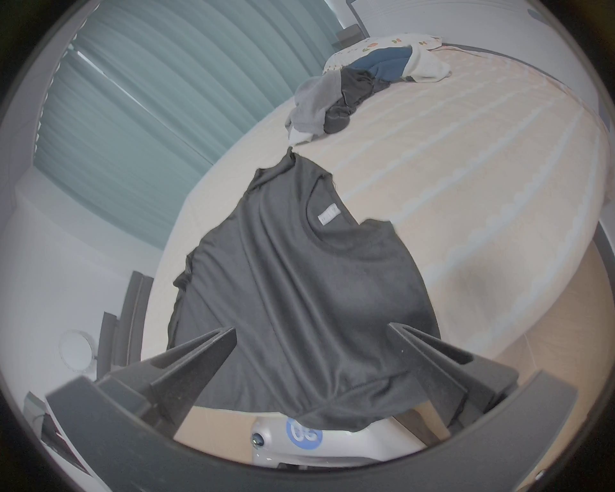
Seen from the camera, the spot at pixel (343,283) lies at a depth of 177 mm.
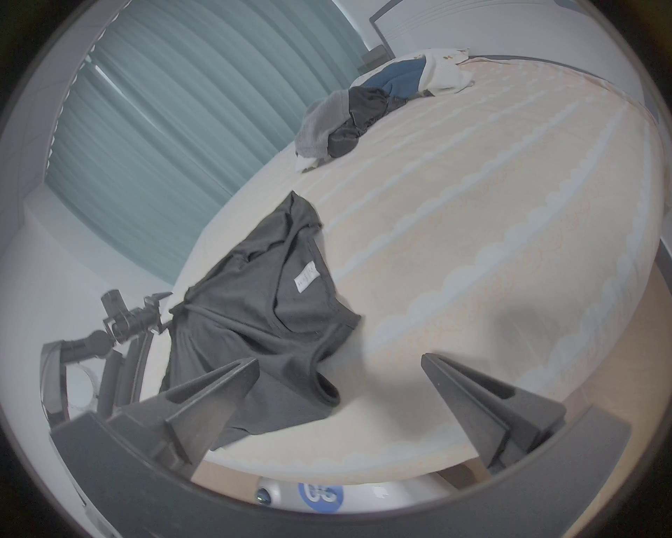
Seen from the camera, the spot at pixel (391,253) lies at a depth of 151 mm.
